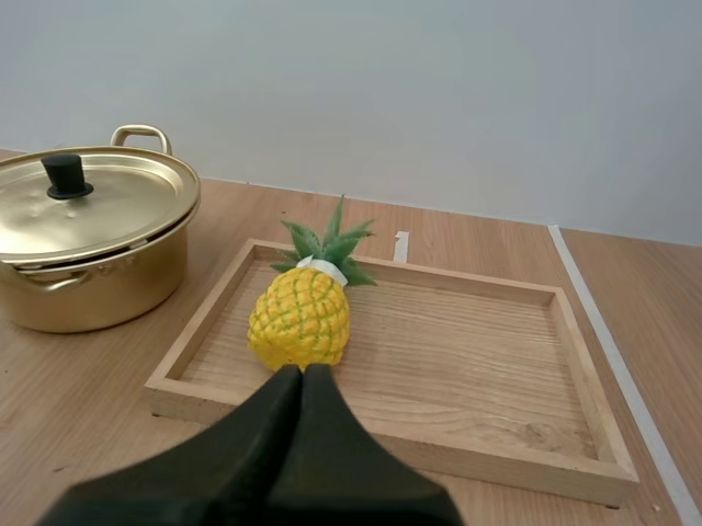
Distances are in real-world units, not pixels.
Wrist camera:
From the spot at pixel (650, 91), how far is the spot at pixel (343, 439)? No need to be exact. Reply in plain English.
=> About 45 centimetres apart.
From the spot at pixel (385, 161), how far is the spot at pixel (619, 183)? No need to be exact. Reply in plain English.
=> About 24 centimetres apart.
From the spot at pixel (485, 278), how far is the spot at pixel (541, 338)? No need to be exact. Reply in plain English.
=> About 6 centimetres apart.
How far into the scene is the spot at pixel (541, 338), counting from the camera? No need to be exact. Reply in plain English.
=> Approximately 31 centimetres.
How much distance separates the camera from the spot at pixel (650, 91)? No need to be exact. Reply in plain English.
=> Close to 38 centimetres.
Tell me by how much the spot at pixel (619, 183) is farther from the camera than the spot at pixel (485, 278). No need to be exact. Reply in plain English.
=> It's 9 centimetres farther away.
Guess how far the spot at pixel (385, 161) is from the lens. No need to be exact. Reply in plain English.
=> 46 centimetres from the camera.
